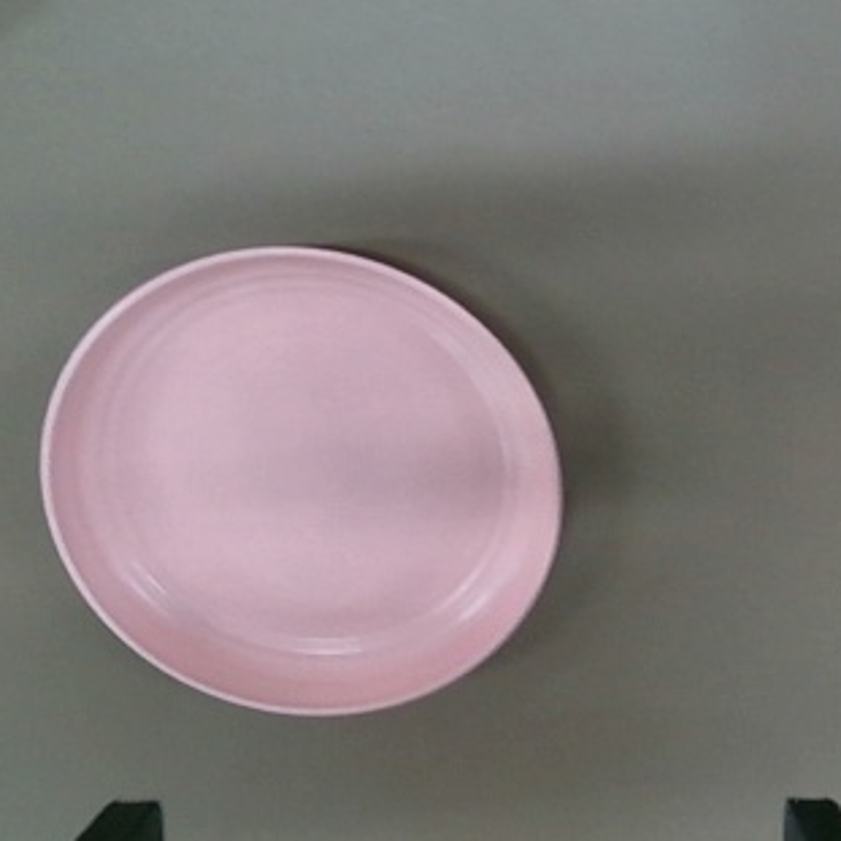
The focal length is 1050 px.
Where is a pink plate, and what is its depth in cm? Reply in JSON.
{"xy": [304, 461], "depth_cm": 41.9}
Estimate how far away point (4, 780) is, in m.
0.472
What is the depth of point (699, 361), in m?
0.413
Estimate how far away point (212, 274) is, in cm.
37.6
